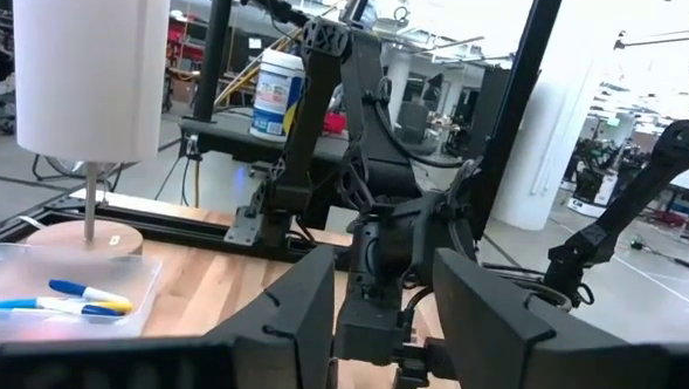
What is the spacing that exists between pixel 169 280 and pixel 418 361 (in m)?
0.388

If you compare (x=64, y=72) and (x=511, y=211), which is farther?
(x=511, y=211)

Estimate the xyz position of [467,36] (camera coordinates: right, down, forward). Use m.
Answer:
(1.521, -1.945, 4.636)

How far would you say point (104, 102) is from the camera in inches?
17.64

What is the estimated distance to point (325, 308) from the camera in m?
0.085

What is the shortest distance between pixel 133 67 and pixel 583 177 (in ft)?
18.061

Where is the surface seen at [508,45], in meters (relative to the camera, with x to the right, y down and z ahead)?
(1.979, -1.800, 4.508)

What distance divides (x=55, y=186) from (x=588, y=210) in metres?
5.632

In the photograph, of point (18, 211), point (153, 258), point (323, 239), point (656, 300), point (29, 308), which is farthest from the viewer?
point (656, 300)

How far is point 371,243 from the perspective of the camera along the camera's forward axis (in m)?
0.360

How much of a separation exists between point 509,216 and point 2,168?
4325 mm

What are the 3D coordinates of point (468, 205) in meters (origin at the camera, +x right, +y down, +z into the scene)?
(0.109, 0.010, 0.330)

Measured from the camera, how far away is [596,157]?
469.6 cm

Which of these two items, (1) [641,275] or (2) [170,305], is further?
(1) [641,275]

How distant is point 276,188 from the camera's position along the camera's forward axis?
636 mm

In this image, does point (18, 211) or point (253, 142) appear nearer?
point (253, 142)

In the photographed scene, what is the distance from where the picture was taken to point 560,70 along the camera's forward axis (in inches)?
136.75

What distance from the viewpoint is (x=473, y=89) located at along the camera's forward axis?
15.407ft

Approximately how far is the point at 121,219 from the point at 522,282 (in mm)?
780

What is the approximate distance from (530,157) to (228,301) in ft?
12.345

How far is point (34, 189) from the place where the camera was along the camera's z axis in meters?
2.557

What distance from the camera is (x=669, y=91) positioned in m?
4.178

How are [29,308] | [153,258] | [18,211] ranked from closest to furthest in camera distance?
[29,308], [153,258], [18,211]
